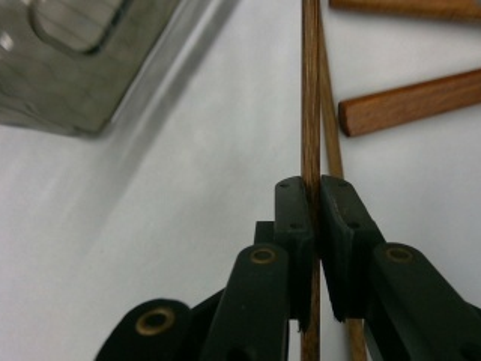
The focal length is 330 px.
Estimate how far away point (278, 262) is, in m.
0.068
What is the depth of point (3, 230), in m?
0.157
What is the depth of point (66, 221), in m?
0.156
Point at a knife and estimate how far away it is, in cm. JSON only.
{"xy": [369, 113], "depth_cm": 13.6}
